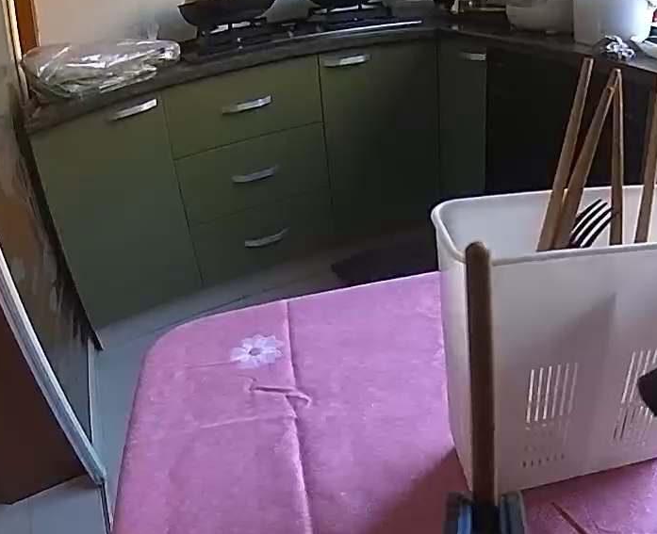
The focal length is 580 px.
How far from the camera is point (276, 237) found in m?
1.93

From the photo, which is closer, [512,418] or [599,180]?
[512,418]

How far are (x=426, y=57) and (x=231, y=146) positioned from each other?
2.206ft

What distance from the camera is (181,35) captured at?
1973 millimetres

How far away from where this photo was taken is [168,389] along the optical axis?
0.44 m

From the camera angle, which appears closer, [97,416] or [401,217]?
[97,416]

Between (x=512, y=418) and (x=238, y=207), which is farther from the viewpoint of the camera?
(x=238, y=207)

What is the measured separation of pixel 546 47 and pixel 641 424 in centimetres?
125.0

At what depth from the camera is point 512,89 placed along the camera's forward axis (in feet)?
4.85

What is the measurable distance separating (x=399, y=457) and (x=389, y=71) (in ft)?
5.34

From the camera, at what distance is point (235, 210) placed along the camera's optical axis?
6.014 ft

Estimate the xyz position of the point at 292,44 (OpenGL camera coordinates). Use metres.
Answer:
(-0.137, 0.667, -1.664)

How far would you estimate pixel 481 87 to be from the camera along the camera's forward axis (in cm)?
161.7

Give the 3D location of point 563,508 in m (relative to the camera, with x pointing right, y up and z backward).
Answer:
(0.128, -0.135, -0.284)

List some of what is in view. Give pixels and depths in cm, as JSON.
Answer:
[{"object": "white basket", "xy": [586, 337], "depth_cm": 24.3}]

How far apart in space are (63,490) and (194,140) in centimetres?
102.7

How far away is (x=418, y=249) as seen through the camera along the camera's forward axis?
2.04 m

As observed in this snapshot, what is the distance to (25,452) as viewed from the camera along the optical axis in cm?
125.4
